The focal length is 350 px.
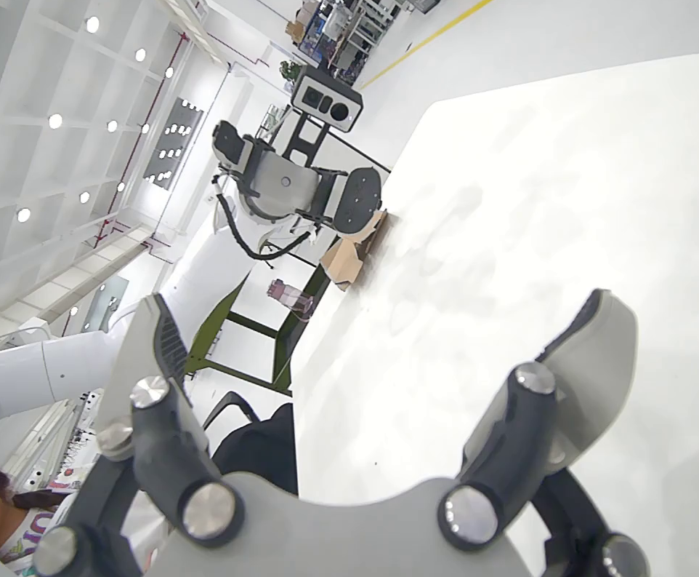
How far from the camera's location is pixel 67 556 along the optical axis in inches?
2.27

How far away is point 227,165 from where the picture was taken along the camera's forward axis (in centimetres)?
27.7

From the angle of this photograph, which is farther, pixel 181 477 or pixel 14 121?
pixel 14 121

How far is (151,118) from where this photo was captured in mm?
5760

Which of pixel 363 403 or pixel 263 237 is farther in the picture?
pixel 363 403

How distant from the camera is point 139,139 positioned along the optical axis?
5.820m

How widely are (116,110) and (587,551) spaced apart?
7.059 metres

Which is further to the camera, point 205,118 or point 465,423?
point 205,118

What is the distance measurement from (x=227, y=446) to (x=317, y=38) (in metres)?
5.359

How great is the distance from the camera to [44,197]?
471.2 centimetres

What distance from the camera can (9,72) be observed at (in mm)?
3316

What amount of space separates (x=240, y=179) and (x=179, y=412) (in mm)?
254

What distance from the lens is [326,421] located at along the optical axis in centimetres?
50.1

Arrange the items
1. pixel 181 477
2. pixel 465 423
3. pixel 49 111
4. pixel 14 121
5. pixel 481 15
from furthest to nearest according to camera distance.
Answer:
1. pixel 49 111
2. pixel 14 121
3. pixel 481 15
4. pixel 465 423
5. pixel 181 477

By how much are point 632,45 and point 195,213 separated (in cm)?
632.3

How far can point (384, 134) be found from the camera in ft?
9.724

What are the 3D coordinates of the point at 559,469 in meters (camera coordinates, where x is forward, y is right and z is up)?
(0.074, 0.045, -0.039)

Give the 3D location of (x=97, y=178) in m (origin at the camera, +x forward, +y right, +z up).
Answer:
(5.603, -4.247, 1.848)

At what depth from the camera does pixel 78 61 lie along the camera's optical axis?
4.088 m

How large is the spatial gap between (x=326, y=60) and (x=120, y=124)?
11.829ft

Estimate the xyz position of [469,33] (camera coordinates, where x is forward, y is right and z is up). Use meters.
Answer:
(2.226, 0.833, 1.781)

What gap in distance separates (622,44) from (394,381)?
144.9 cm

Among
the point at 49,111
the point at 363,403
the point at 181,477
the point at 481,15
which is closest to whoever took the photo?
the point at 181,477
